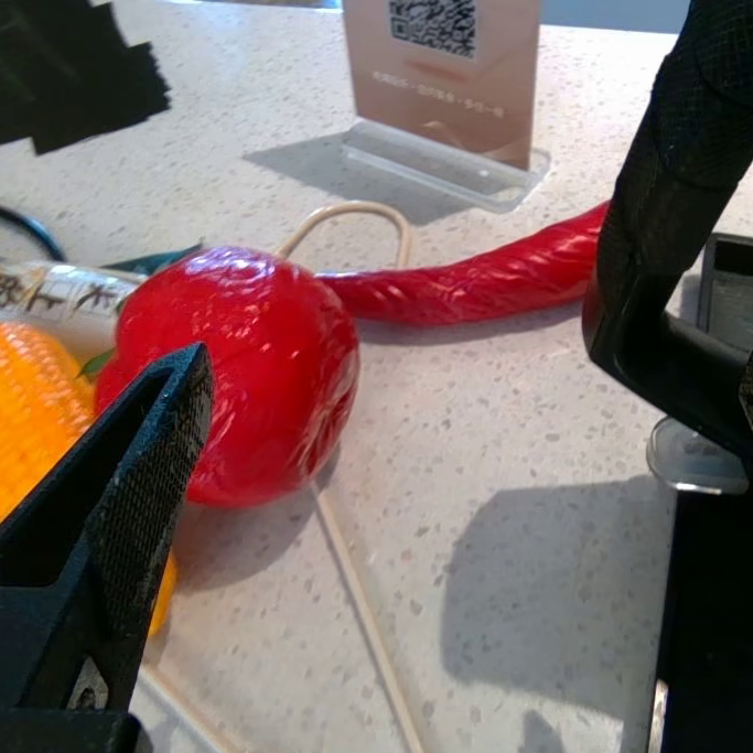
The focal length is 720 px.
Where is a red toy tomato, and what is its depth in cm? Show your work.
Position in the image: (244, 368)
Edges: (144, 283), (327, 459)
Apparent size = sqrt((327 - 144)**2 + (459 - 283)**2) = 254 px
Actual size ~ 7.2 cm
Distance = focal length * actual size / apparent size = 720 * 7.2 / 254 = 20.4 cm
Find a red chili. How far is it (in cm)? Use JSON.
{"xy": [474, 281], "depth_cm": 27.2}
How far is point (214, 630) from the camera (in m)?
0.217
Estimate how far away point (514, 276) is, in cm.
27.3
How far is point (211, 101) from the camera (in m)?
0.409
